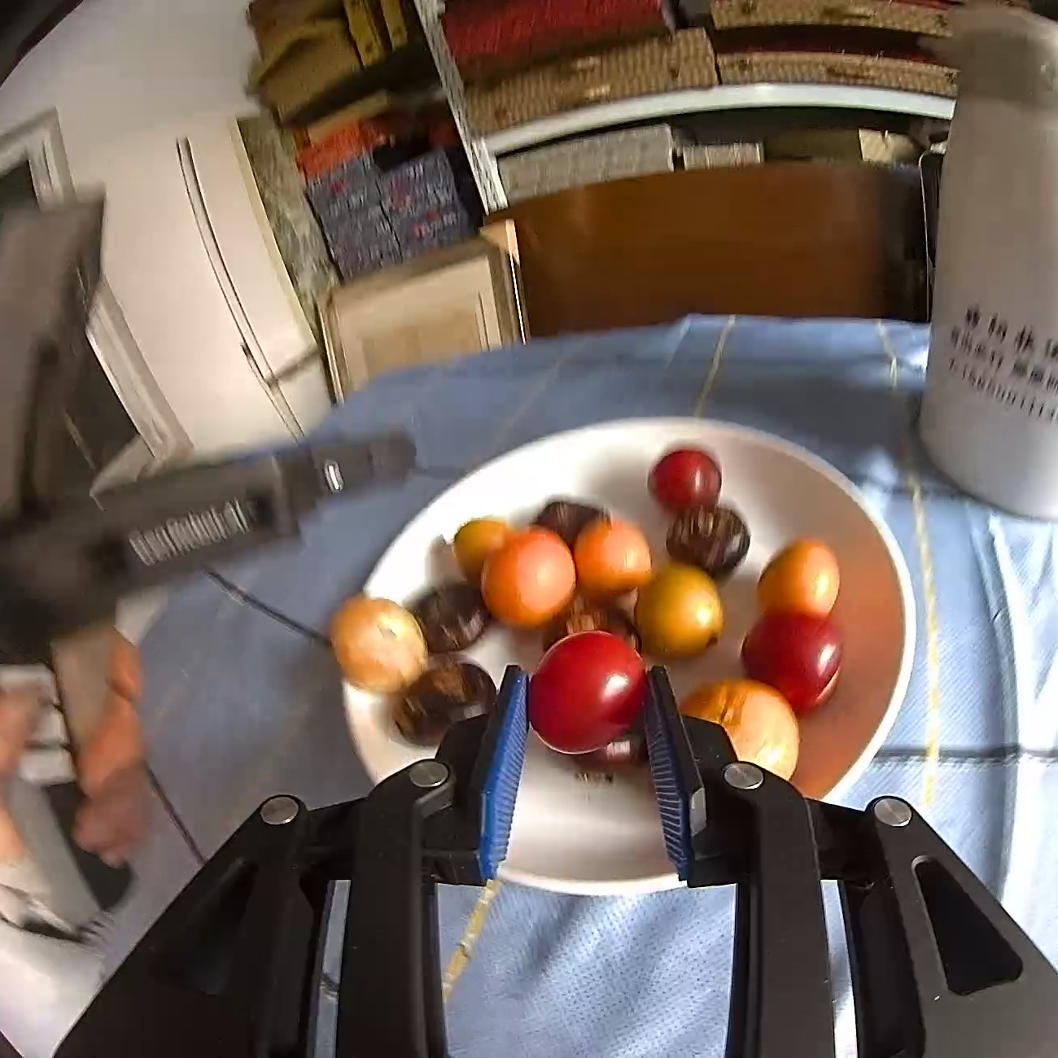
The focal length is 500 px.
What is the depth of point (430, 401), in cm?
49.7
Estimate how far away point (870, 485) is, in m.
0.265
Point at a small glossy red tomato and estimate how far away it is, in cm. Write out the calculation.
Location: (591, 684)
Edges: (550, 747), (620, 638)
Span in the image = sqrt((620 - 550)^2 + (747 - 638)^2) = 130 px
Real span: about 3.3 cm
Depth = focal length * real span / span in the image = 500 * 3.3 / 130 = 12.7 cm
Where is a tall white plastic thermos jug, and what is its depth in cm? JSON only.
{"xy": [980, 427], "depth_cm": 21.5}
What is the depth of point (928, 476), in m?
0.260
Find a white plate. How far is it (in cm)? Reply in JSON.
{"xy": [582, 835], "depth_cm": 16.2}
